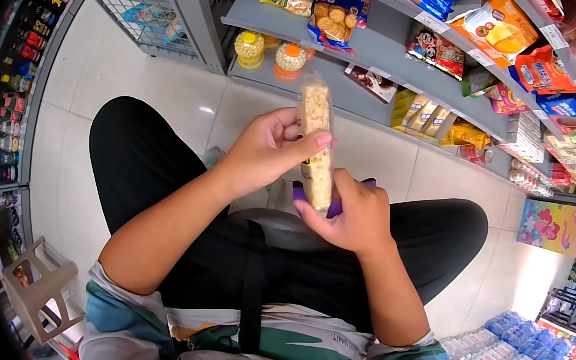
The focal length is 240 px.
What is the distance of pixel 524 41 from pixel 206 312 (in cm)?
65.8

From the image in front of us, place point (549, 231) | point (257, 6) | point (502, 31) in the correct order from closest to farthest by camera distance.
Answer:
point (502, 31), point (257, 6), point (549, 231)

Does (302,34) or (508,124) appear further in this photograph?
(508,124)

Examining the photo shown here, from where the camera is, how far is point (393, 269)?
0.303 metres

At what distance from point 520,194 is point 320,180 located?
1.651 meters

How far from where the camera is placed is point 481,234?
35.1 centimetres

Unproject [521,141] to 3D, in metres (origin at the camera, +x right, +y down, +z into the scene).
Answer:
(0.757, -0.118, 0.499)

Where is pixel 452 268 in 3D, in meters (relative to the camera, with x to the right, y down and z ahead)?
(0.298, 0.176, 0.349)

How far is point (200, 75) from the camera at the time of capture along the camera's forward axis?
0.761 metres

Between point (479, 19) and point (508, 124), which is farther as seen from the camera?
point (508, 124)

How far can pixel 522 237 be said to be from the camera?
1.022 m

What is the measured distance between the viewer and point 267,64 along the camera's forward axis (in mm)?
699

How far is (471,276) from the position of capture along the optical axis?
99.6 centimetres

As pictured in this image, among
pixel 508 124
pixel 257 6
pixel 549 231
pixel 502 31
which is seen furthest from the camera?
pixel 549 231

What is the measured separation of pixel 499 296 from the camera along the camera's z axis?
1158mm

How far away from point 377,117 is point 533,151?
0.645 metres

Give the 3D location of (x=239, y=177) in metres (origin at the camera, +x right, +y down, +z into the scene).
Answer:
(-0.052, -0.002, 0.254)

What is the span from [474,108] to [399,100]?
26.4cm

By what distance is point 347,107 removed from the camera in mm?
756

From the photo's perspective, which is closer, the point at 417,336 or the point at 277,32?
the point at 417,336

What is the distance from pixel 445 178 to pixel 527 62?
793 millimetres

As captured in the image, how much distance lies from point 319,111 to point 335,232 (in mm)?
157

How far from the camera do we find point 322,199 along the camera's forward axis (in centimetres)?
29.3
